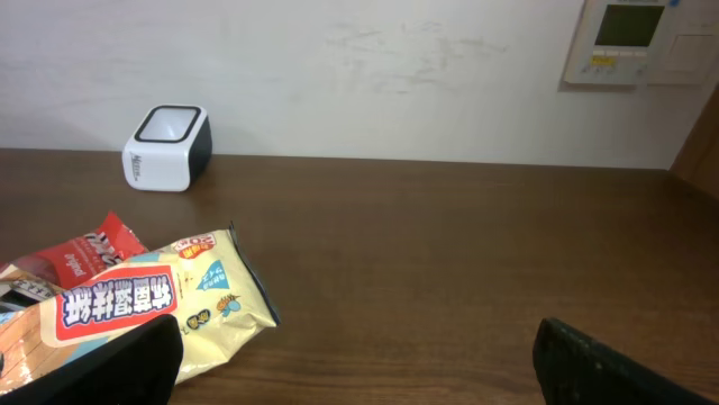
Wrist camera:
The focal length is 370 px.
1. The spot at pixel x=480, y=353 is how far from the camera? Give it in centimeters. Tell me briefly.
Seen from the camera, the spot at pixel x=480, y=353 lies at a depth of 29.0 centimeters.
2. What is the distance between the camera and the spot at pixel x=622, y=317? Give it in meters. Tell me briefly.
From the viewpoint of this photo, the spot at pixel x=622, y=317 is 0.330 meters away.
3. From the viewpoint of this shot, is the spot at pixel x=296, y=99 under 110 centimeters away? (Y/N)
Y
